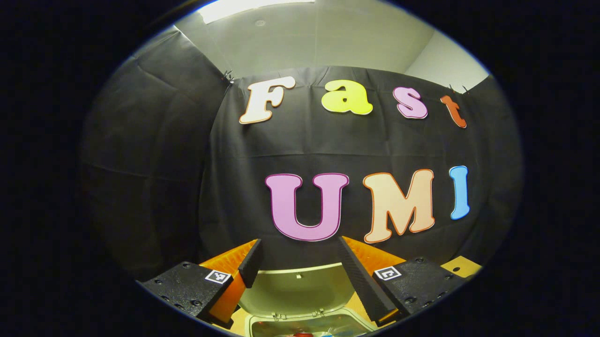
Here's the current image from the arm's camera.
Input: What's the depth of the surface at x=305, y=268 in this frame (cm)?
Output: about 48.2 cm
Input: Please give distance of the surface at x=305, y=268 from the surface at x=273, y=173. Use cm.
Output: about 45.8 cm
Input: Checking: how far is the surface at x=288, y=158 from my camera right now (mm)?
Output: about 572 mm
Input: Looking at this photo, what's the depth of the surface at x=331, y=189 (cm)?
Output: about 51.6 cm
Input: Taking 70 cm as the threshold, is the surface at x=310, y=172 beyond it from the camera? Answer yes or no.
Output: no
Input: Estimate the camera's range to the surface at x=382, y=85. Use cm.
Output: about 59.3 cm
